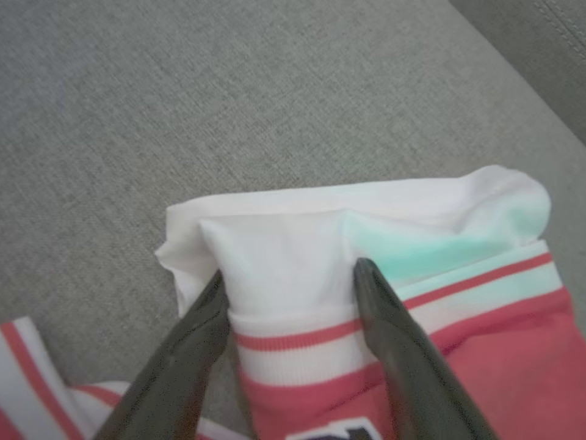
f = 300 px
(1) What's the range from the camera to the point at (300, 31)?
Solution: 12.8 centimetres
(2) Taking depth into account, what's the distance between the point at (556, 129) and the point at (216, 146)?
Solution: 15.9 centimetres
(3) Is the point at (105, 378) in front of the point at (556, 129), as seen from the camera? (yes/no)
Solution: yes
